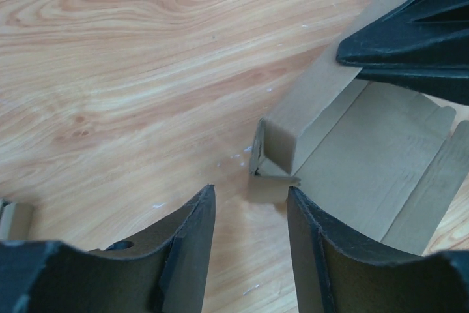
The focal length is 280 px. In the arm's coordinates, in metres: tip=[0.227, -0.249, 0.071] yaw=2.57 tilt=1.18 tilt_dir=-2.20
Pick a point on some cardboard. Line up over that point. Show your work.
Cardboard: at (1, 218)
Going straight down, the gripper lands at: (237, 205)
Error right in the picture ≈ -0.137 m
Error up in the picture ≈ -0.016 m
Picture right, in the arm's axes = (cos(yaw), sin(yaw)) = (cos(2.57), sin(2.57)) = (-0.841, 0.541)
Picture up, in the arm's axes = (-sin(yaw), cos(yaw)) = (-0.541, -0.841)
Move = error right × picture right + error up × picture up = -0.137 × (-0.841, 0.541) + (-0.016) × (-0.541, -0.841) = (0.124, -0.061) m
New position = tip + move = (0.227, -0.249) + (0.124, -0.061) = (0.351, -0.310) m
Length of the move = √(0.124² + (-0.061)²) = 0.138 m
Already lined up (within 0.02 m)? 0.138 ≥ 0.02, so no
